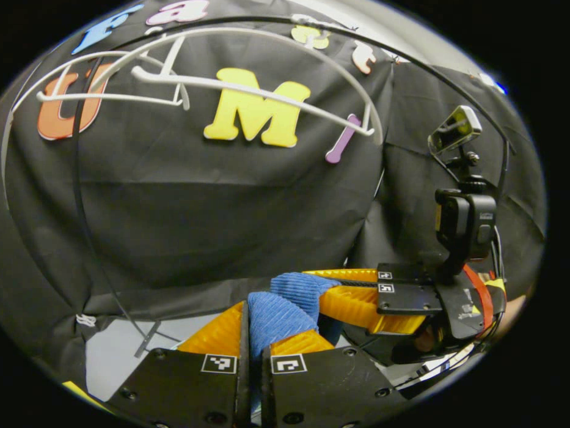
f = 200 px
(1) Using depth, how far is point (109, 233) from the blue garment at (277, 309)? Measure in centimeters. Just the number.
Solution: 68.5
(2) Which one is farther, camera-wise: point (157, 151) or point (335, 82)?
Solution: point (335, 82)
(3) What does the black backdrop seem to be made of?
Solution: Fabric
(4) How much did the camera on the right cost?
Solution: The photo can't show how much the camera cost.
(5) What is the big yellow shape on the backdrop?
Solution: It is a letter M.
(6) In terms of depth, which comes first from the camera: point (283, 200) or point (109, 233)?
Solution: point (109, 233)
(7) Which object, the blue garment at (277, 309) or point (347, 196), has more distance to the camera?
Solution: point (347, 196)
